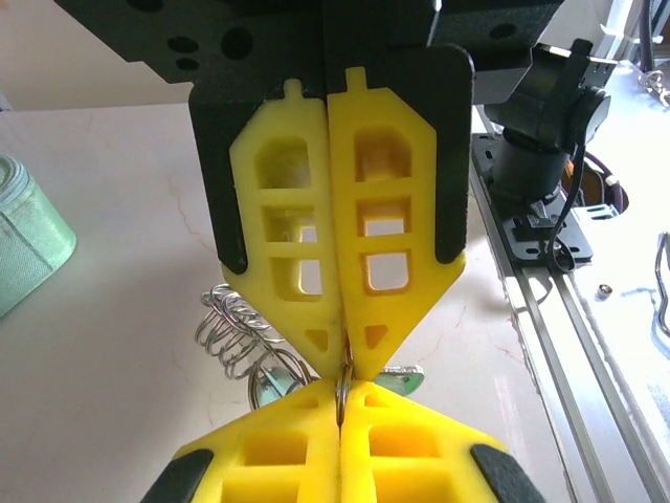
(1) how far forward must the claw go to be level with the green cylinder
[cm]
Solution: 25.3 cm
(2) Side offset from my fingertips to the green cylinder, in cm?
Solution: 26.3 cm to the left
